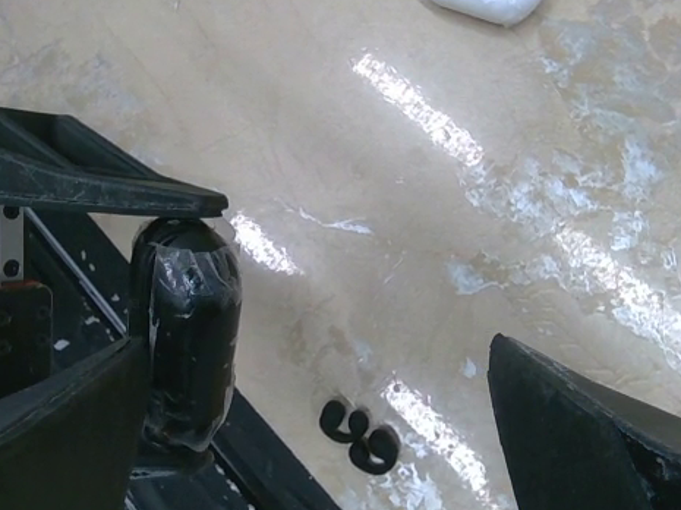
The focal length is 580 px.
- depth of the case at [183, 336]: 15 centimetres
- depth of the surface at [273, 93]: 35 centimetres
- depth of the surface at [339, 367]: 33 centimetres
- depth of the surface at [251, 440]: 34 centimetres
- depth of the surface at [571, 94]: 30 centimetres
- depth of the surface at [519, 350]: 13 centimetres
